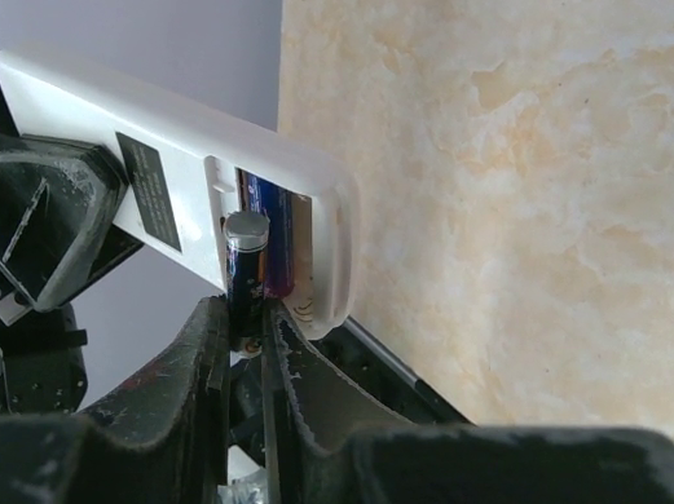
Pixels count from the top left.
State the distance between the gripper fingertips and the dark battery at (246, 224). Report lengths in cm. Just the number. Answer: 3.2
